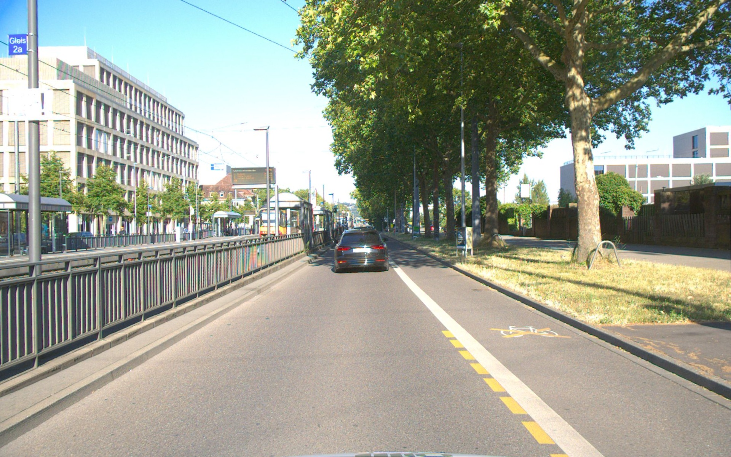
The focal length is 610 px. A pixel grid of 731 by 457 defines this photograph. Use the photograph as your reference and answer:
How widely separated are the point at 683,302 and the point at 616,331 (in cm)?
273

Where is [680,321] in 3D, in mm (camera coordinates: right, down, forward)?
(4527, 1354, 9005)

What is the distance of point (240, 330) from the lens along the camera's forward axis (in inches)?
360

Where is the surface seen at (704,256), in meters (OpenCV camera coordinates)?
(11.63, 1.04, 21.50)

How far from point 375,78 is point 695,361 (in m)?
9.63

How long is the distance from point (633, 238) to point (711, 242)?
7795mm

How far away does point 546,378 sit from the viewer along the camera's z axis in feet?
21.1

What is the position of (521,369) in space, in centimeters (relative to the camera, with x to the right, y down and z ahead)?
(164, 151, 673)

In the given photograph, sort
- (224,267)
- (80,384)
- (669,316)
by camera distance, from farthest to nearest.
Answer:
(224,267), (669,316), (80,384)

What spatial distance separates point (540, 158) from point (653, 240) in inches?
729

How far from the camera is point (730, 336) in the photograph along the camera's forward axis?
25.6ft

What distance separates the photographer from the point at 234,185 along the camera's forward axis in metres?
23.6

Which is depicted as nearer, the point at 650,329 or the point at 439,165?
the point at 650,329

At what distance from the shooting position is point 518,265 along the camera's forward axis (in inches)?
796

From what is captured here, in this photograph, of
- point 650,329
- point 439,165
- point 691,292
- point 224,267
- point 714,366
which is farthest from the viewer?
point 439,165

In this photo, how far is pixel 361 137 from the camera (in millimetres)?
47429

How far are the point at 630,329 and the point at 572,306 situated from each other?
2.29 m

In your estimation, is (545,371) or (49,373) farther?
(545,371)

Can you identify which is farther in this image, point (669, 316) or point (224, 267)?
point (224, 267)

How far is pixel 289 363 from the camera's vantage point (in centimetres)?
694

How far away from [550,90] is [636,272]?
14.1m

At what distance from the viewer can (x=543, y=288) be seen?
44.1ft

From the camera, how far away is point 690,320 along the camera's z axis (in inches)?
356
